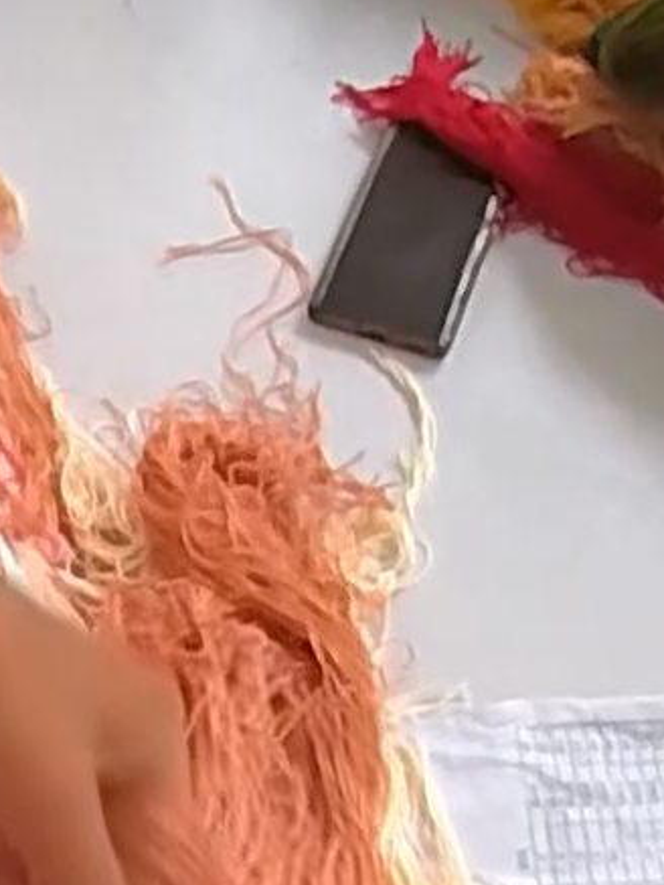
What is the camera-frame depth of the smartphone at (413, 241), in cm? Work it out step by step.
Opposite edges: (446, 147), (363, 338)
True size across the line of sight ≈ 11.0 cm
Apparent size = √((446 − 363)² + (338 − 147)²) = 208 px
Focal length ≈ 1430 px
Distance = focal length × true size ÷ apparent size = 1430 × 11.0 ÷ 208 = 75.6 cm
